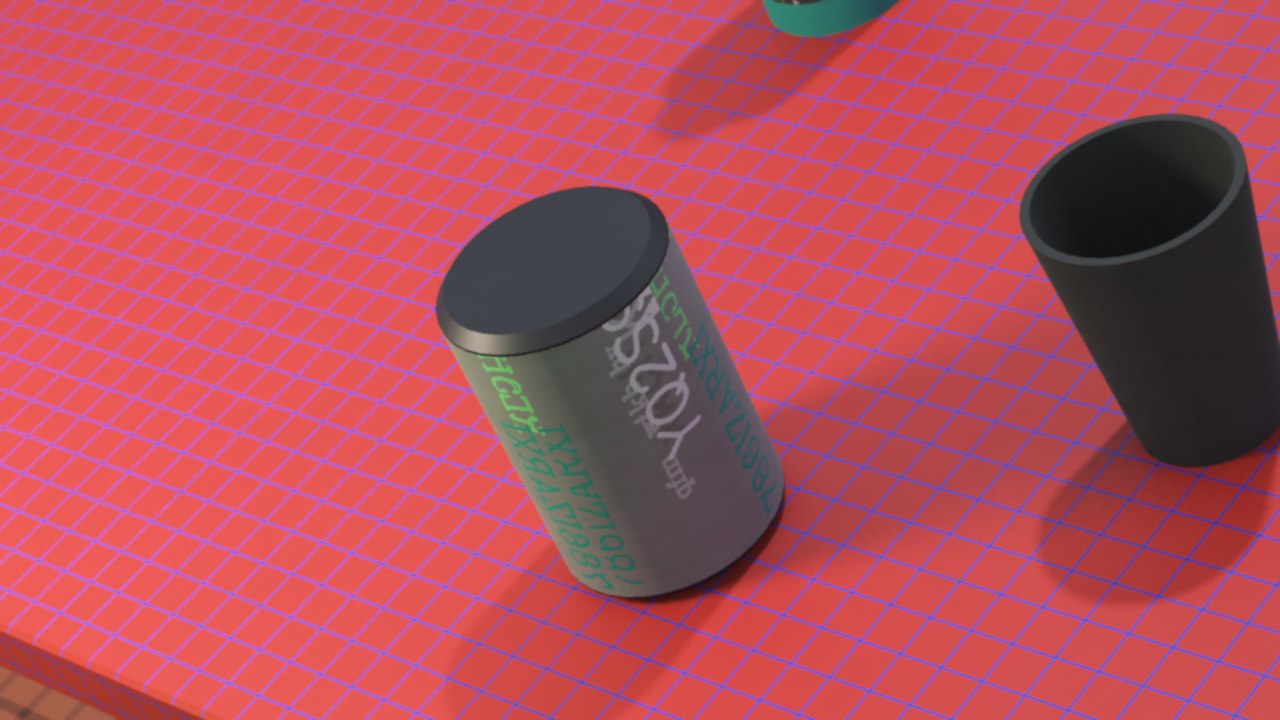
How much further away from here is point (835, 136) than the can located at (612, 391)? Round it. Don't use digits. Twenty-one centimetres.
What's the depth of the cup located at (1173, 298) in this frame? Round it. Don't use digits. Ninety-two centimetres.
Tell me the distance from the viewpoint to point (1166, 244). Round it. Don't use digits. Ninety-one centimetres.
